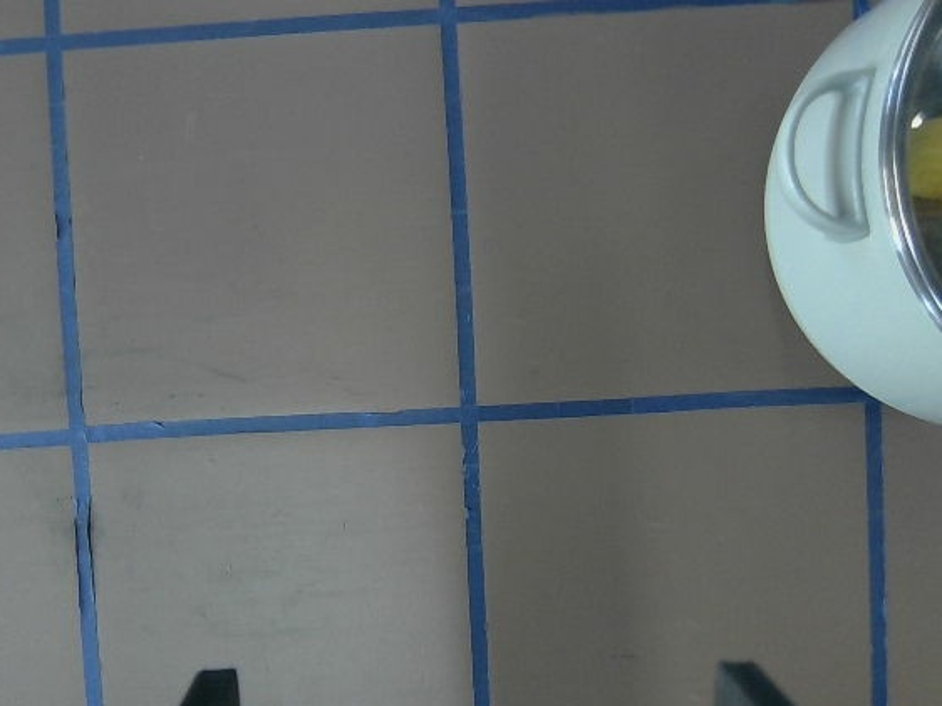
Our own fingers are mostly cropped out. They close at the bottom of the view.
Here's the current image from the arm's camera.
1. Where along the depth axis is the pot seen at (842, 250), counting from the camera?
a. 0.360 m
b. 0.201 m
a
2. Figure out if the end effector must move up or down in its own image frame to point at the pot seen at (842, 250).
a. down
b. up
b
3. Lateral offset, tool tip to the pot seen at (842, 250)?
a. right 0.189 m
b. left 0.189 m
a
